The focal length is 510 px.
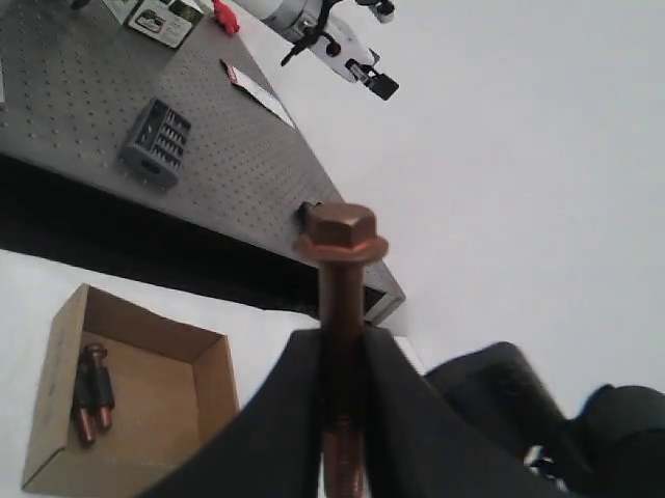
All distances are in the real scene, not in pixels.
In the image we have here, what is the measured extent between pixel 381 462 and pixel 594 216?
81.7 centimetres

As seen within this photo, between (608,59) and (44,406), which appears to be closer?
(44,406)

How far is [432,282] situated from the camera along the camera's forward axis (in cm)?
95.7

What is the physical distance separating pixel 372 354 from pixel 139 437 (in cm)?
38.6

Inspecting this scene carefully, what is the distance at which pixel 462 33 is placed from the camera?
1.050m

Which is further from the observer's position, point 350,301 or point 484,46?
point 484,46

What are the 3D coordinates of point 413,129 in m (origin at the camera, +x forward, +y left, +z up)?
(1.075, -0.167, 0.205)

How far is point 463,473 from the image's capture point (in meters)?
0.064

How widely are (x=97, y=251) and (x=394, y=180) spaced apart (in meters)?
0.653

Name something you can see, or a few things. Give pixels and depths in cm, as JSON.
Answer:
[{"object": "cardboard box", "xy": [203, 389], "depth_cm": 48.9}, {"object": "copper bolt", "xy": [342, 233], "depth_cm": 9.7}]

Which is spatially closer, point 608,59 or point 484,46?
point 608,59

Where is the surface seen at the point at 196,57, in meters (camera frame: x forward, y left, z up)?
(1.109, 0.293, 0.364)

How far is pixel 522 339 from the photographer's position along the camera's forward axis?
0.823 metres

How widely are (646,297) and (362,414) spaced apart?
75.6 centimetres

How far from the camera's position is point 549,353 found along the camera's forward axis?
0.790m

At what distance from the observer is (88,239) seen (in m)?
0.560

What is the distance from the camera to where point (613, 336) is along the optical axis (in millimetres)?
740

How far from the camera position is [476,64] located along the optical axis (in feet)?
3.312
